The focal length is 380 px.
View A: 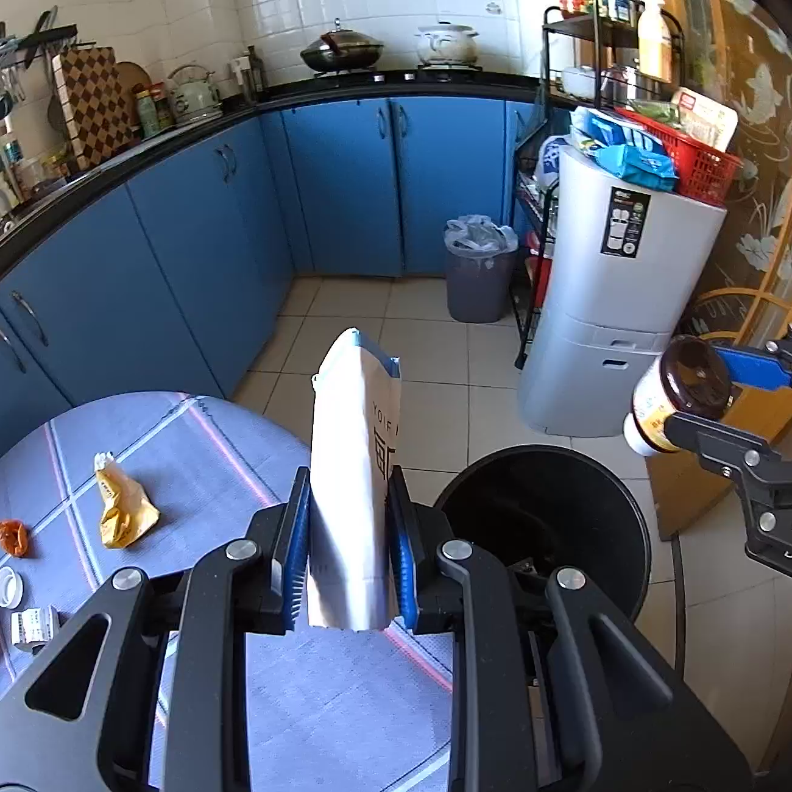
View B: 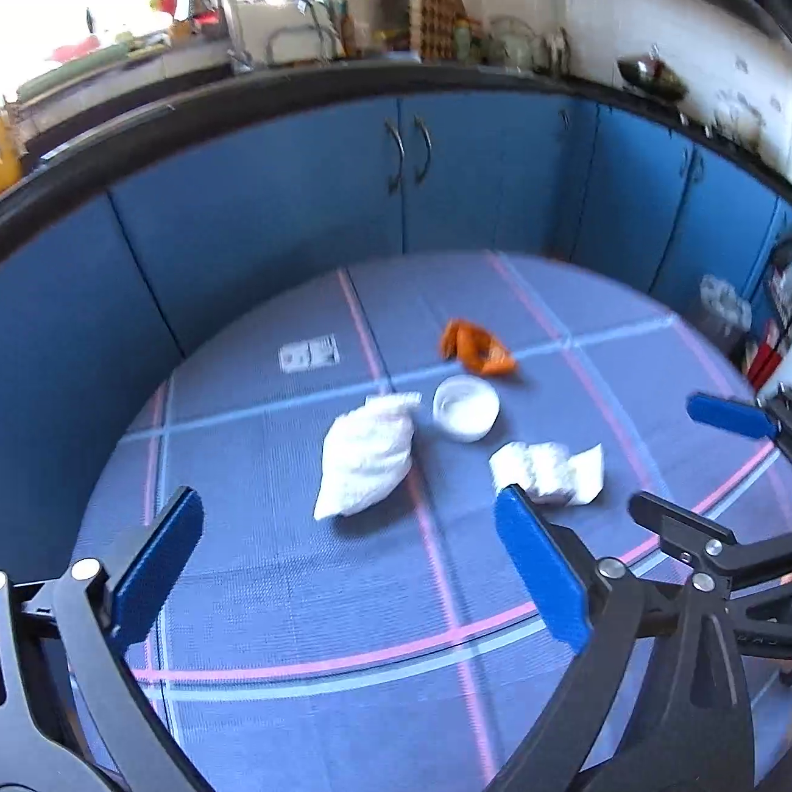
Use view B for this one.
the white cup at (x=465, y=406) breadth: 4.1 centimetres
